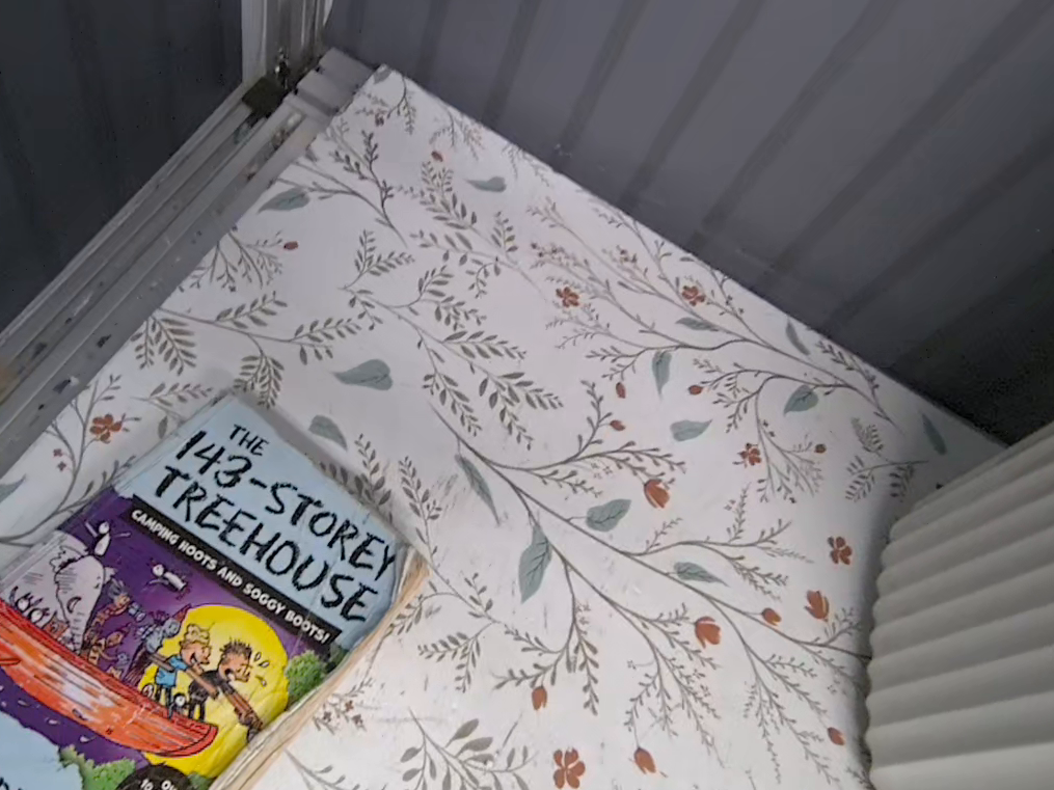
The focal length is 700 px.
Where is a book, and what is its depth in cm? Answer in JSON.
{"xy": [83, 697], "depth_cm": 26.4}
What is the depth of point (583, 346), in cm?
42.7
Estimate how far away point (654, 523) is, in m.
0.387
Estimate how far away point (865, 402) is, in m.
0.464
